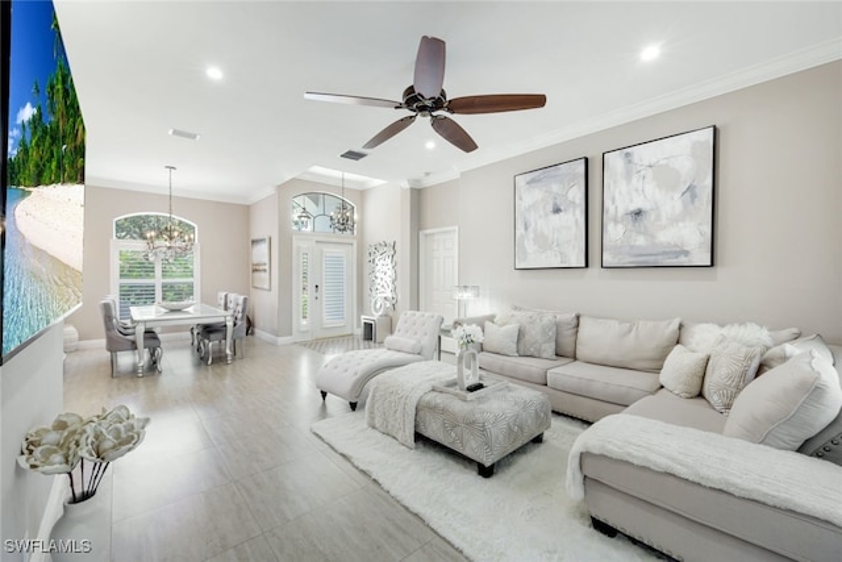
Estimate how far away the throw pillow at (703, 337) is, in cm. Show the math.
Opposite edges: (679, 337), (721, 337)
True span: about 32.5 cm
Span in pixels = 721 - 679 = 42 px
Focal length: about 350 px
Distance from the camera = focal length * true span / span in pixels = 350 * 32.5 / 42 = 270.8 cm
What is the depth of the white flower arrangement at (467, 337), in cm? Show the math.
Opposite edges: (451, 335), (483, 335)
True span: about 24.4 cm
Span in pixels = 483 - 451 = 32 px
Distance from the camera = focal length * true span / span in pixels = 350 * 24.4 / 32 = 266.9 cm
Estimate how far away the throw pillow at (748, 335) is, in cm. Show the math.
Opposite edges: (722, 331), (773, 341)
True span: about 36.3 cm
Span in pixels = sqrt((773 - 722)^2 + (341 - 331)^2) = 52 px
Distance from the camera = focal length * true span / span in pixels = 350 * 36.3 / 52 = 244.3 cm
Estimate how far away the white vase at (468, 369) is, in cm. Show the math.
Opposite edges: (463, 349), (465, 390)
True span: about 31.7 cm
Span in pixels = sqrt((465 - 463)^2 + (390 - 349)^2) = 41 px
Distance from the camera = focal length * true span / span in pixels = 350 * 31.7 / 41 = 270.6 cm
